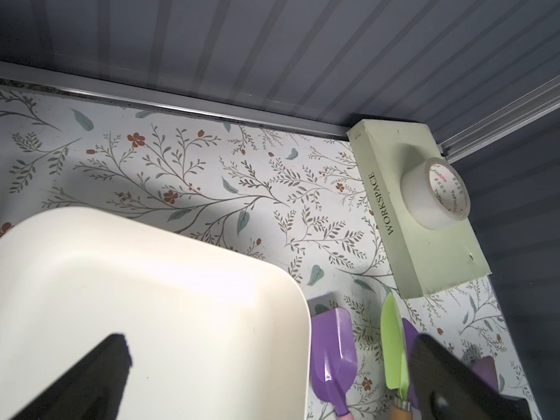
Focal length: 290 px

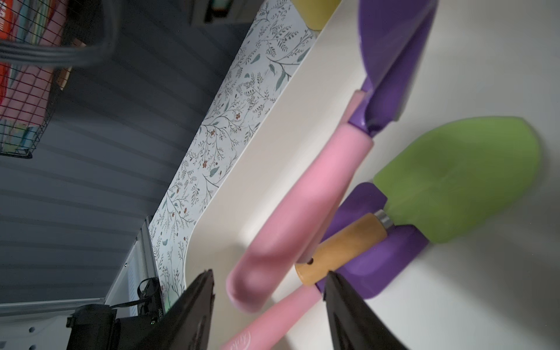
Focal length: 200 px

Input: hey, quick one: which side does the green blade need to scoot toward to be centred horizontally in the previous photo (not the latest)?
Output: left
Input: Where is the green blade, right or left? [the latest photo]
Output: right
